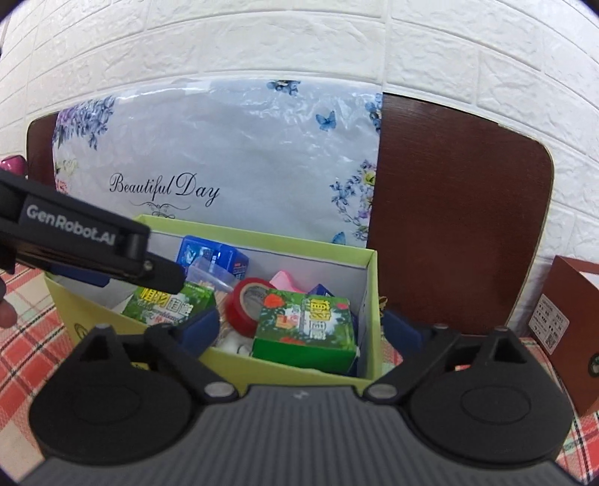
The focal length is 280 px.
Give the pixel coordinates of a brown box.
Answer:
(569, 337)

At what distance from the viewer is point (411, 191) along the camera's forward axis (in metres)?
0.245

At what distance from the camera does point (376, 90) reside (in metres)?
0.223

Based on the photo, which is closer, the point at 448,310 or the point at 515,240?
the point at 515,240

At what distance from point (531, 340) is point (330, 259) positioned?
291 mm

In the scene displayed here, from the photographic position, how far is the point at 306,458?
0.038 metres

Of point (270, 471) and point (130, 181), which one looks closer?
point (270, 471)

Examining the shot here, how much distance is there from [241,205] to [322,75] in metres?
0.157

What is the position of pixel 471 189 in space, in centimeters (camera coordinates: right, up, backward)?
(16.7, 5.2, -23.2)

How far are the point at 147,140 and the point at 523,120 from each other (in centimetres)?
42.6

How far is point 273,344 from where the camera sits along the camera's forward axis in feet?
0.504

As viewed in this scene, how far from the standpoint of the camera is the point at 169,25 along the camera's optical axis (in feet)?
0.771

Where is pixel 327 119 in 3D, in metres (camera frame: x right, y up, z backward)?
(0.024, 0.112, -0.236)

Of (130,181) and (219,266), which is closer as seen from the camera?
(219,266)

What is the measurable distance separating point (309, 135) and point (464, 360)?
0.223 m

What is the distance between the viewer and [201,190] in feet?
0.917

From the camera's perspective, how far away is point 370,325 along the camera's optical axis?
17.3 centimetres

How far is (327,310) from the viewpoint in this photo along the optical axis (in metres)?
0.187

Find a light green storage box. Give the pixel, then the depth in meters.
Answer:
(371, 299), 0.195 meters
